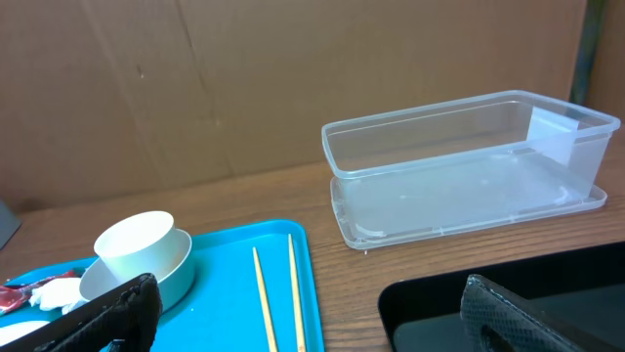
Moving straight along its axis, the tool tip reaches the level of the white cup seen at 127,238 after 21.2 centimeters.
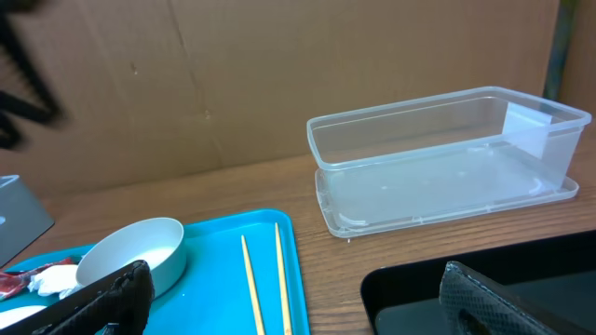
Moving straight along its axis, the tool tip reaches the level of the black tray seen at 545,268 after 14.1 centimeters.
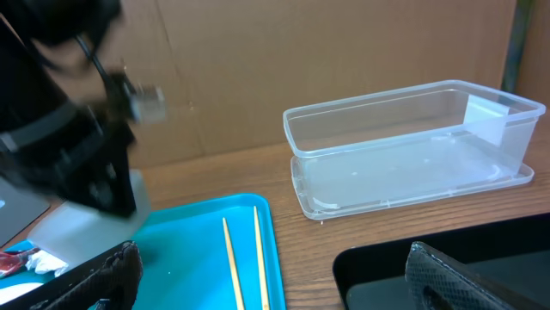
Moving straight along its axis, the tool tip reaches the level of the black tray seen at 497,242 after 14.2 centimeters.
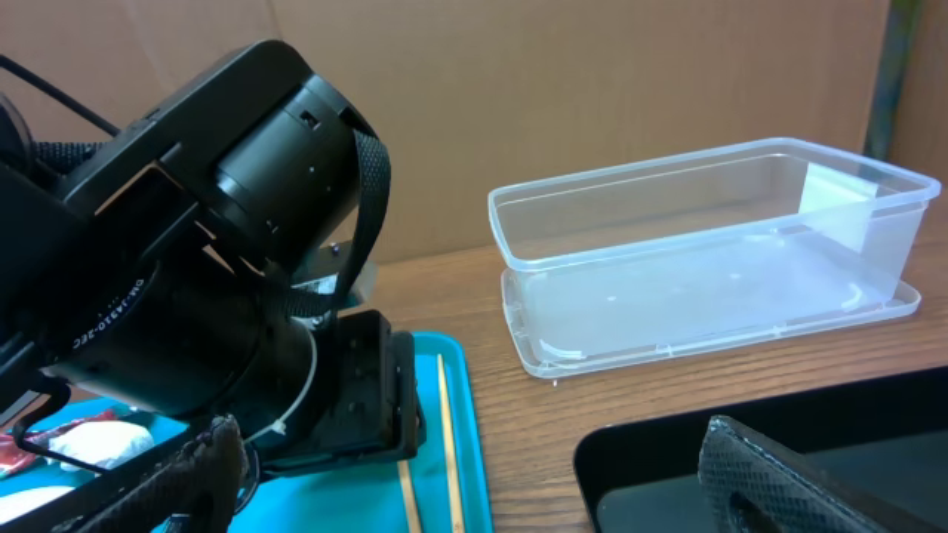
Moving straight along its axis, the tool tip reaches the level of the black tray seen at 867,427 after 14.1 centimeters.
